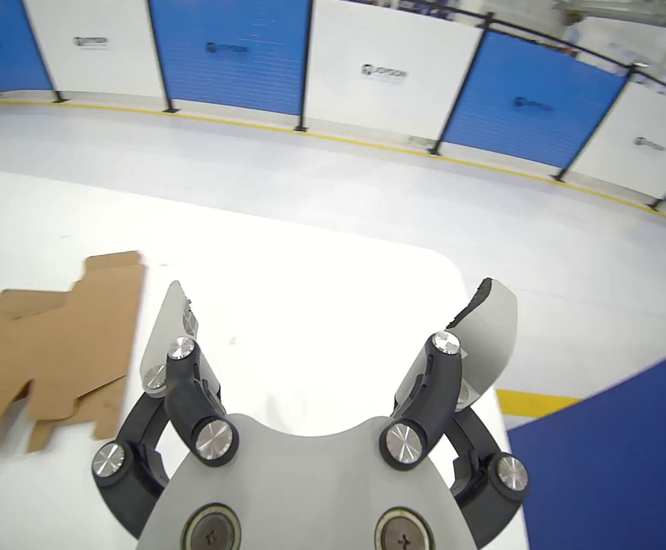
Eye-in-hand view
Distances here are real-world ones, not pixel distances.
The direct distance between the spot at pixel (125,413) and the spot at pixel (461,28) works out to 118.2 in.
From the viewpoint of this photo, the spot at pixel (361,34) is 77.6 in away.
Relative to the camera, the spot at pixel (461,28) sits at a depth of 74.9 in.
